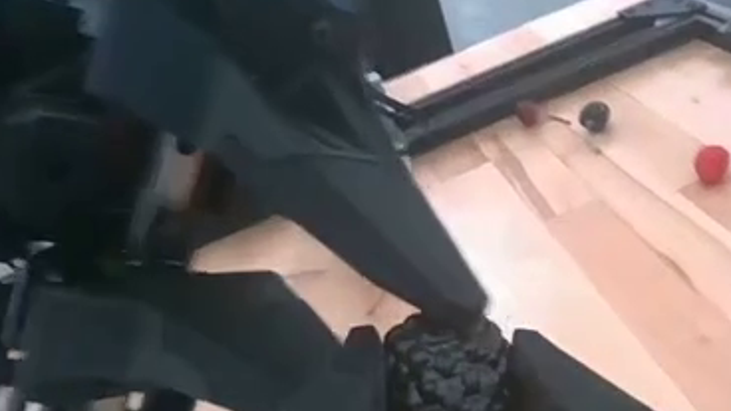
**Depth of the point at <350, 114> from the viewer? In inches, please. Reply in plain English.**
The z-distance from the camera to the point at <350, 114> is 4.6 in.

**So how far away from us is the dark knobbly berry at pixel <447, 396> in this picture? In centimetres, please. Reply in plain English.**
In this image, the depth of the dark knobbly berry at pixel <447, 396> is roughly 9.5 cm.

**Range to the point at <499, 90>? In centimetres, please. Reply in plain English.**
Relative to the camera, the point at <499, 90> sits at a depth of 63.3 cm.

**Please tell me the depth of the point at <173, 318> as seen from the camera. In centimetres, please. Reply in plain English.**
The z-distance from the camera to the point at <173, 318> is 13.6 cm.

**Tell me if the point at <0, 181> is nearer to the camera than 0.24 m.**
yes

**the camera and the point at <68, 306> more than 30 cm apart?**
no

